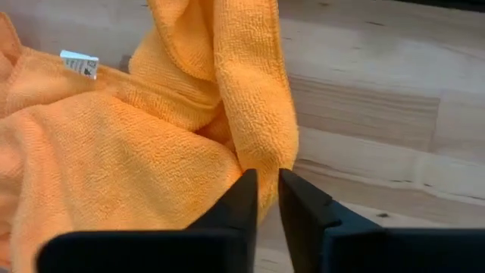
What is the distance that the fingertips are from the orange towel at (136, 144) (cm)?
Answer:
9.0
